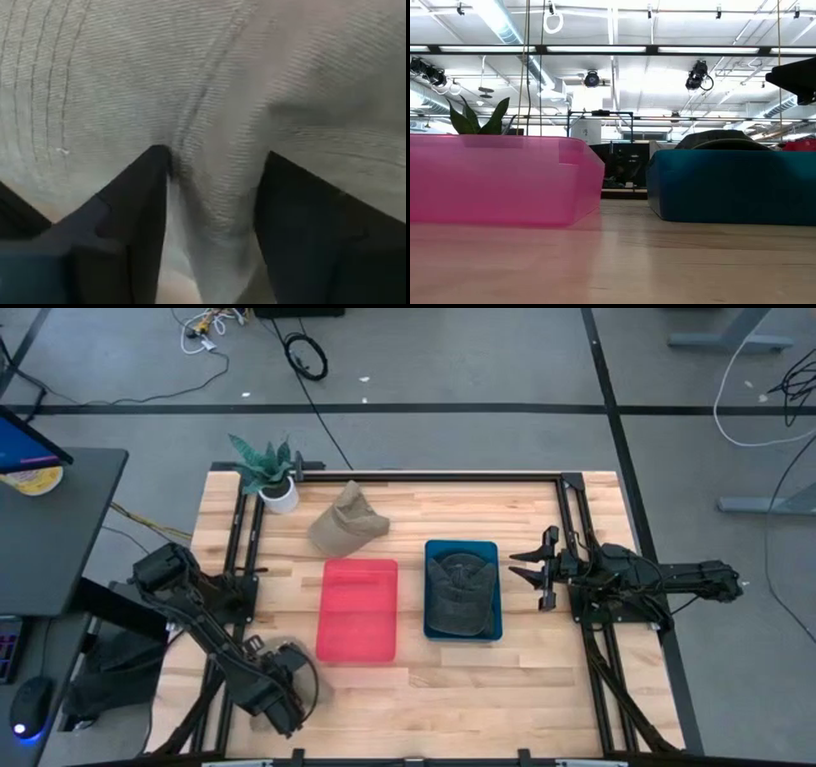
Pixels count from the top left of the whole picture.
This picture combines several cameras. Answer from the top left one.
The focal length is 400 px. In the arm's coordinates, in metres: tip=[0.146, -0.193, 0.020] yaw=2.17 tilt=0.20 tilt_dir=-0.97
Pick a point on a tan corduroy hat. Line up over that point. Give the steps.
Tan corduroy hat: pixel (269, 19)
Where the gripper would land: (209, 166)
Error right in the picture ≈ 0.014 m
Error up in the picture ≈ 0.040 m
Picture right, in the arm's axes = (cos(yaw), sin(yaw)) = (cos(2.17), sin(2.17)) = (-0.564, 0.826)
Picture up, in the arm's axes = (-sin(yaw), cos(yaw)) = (-0.826, -0.564)
Move = error right · picture right + error up · picture up = 0.014 · (-0.564, 0.826) + 0.040 · (-0.826, -0.564) = (-0.041, -0.011) m
Goal = tip + move = (0.146, -0.193) + (-0.041, -0.011) = (0.105, -0.204) m
Length of the move = √((-0.041)² + (-0.011)²) = 0.042 m
Already lined up (within 0.02 m)? 0.042 ≥ 0.02, so no
